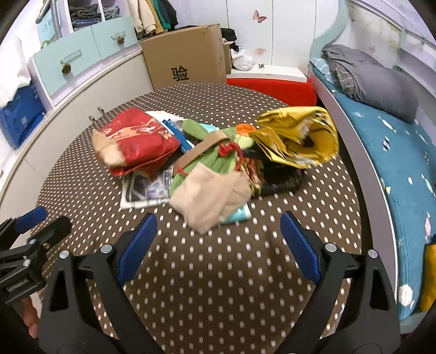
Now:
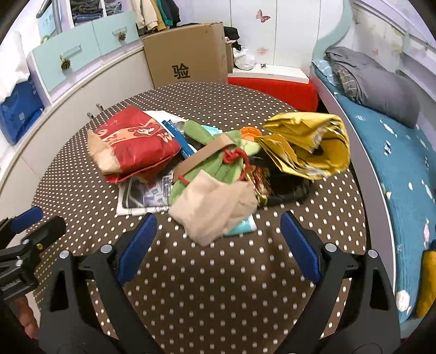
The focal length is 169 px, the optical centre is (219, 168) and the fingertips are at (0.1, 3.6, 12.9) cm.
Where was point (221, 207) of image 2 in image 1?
[217, 196]
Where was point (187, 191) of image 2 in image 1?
[185, 183]
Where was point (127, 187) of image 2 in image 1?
[130, 182]
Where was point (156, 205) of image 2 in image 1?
[157, 198]
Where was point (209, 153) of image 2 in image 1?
[206, 147]
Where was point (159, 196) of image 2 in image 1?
[160, 189]
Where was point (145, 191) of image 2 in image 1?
[148, 185]
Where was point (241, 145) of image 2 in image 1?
[235, 139]
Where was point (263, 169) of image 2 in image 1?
[256, 161]
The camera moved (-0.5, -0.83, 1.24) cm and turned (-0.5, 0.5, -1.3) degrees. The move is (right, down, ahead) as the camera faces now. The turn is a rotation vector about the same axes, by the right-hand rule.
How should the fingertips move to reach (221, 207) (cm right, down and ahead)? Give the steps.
Match in image 1: (217, 196)
Lens distortion: small
With the camera's turn undone = (217, 196) rotated by (0.5, -0.5, 1.3) degrees = (215, 194)
Parallax in y = 194 - 207 = -13 px
Pixels from centre = 194 - 168 = 26 px
Depth = (focal length * move down - pixels from centre * move ahead) / parallax = (169 * (-0.83) - 26 * 1.24) / (-13) = (-140.27 - 32.24) / (-13) = -172.51 / (-13) = 13.3 cm
Right of the camera: about 0.2 cm
Down from the camera: about 3.2 cm
Offset = (right, down, depth) - fingertips = (0.2, 3.2, 13.3) - (0.1, 3.6, 12.9) = (0.1, -0.4, 0.4) cm
Between the fingers? yes
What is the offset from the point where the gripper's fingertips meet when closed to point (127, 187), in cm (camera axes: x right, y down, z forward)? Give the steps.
Match in image 1: (130, 182)
Lens distortion: too large to triangulate
Estimated depth: about 17.0 cm
Right of the camera: about -10.5 cm
Down from the camera: about 2.2 cm
Offset = (right, down, depth) - fingertips = (-10.5, 2.2, 17.0) - (0.1, 3.6, 12.9) = (-10.6, -1.4, 4.1) cm
Between the fingers? no
